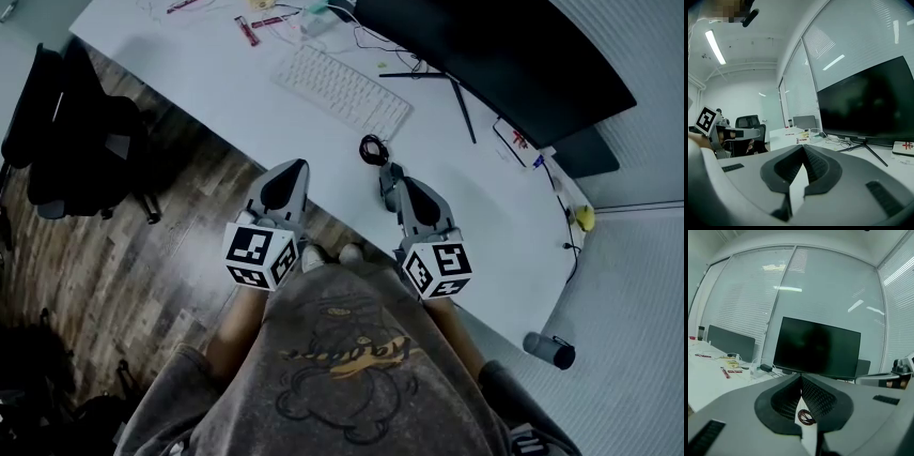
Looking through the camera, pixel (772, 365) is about 53.6 centimeters away.
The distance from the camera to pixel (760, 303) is 71.0 centimeters.
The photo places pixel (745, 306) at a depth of 71.7 centimeters.
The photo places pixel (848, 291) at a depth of 68.6 centimeters.
